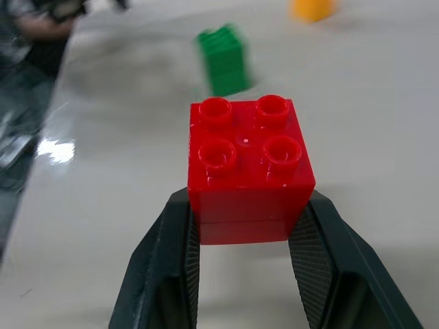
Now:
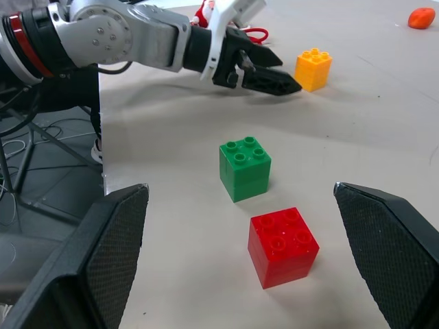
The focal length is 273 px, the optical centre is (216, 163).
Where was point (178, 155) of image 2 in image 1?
[124, 111]
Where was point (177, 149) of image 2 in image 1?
[125, 104]
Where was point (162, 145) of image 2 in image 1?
[112, 100]
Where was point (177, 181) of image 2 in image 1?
[113, 141]
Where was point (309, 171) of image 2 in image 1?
hidden
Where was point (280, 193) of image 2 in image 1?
hidden
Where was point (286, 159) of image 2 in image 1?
hidden
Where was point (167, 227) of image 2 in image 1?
[83, 195]
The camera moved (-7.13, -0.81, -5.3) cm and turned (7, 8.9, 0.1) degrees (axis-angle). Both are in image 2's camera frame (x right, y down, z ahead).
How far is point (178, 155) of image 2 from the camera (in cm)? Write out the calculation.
In image 1: (124, 111)
Lens distortion: small
With the camera's turn undone = (124, 111) rotated by (-7, -8.9, -0.1) degrees = (76, 143)
Disparity in x = 76 - 178 = -102 px
Pixels from centre = 76 - 216 = -140 px
Depth = (focal length × move right - pixels from centre × move ahead) / disparity = (273 × (-7.13) - (-140) × (-5.3)) / (-102) = (-1946.49 - 742) / (-102) = -2688.49 / (-102) = 26.4 cm
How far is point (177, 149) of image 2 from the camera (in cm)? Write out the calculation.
In image 1: (125, 104)
Lens distortion: small
With the camera's turn undone = (125, 104) rotated by (-7, -8.9, -0.1) degrees = (77, 136)
Disparity in x = 77 - 177 = -100 px
Pixels from centre = 77 - 216 = -139 px
Depth = (focal length × move right - pixels from centre × move ahead) / disparity = (273 × (-7.13) - (-139) × (-5.3)) / (-100) = (-1946.49 - 736.7) / (-100) = -2683.19 / (-100) = 26.8 cm
